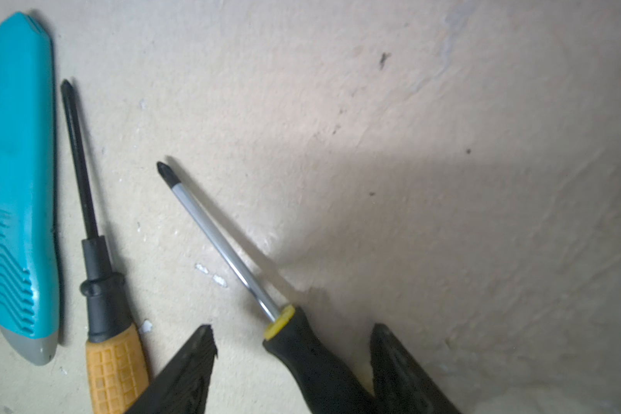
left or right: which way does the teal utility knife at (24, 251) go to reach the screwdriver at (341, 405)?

right

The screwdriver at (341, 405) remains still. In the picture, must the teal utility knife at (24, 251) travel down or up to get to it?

down

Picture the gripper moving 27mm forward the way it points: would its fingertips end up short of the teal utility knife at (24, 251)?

yes

